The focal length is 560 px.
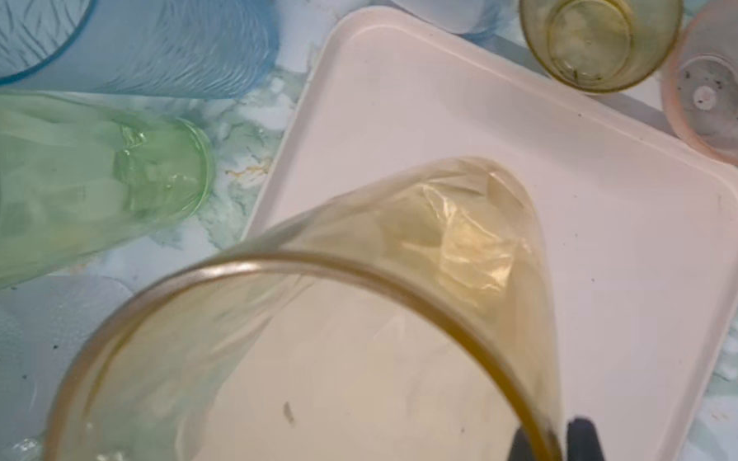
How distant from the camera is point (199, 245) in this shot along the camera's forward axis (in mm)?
380

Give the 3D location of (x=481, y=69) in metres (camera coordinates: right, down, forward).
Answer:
(0.064, -0.087, 0.310)

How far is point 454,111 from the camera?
1.042 feet

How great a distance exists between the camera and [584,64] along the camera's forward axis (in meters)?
0.292

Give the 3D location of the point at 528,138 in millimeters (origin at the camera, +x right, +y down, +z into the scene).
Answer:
(91, -48, 306)

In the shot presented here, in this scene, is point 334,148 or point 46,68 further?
point 334,148

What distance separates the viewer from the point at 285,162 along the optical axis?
0.351m

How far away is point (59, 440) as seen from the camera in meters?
0.114

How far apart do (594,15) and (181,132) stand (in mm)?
242

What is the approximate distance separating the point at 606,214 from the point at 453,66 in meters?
0.120

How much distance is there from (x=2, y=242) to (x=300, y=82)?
157 mm

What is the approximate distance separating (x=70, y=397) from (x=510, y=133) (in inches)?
9.63

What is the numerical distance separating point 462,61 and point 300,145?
10.6 centimetres

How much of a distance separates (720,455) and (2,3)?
16.05 inches

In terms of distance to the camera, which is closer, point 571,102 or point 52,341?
point 571,102

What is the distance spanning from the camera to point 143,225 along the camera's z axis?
0.332 metres

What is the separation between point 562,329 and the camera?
1.020 feet

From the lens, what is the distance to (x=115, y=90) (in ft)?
0.893

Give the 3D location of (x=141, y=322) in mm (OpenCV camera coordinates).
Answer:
(-35, 13, 112)

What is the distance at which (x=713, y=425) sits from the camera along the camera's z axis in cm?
29.4

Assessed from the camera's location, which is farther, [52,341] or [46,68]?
[52,341]
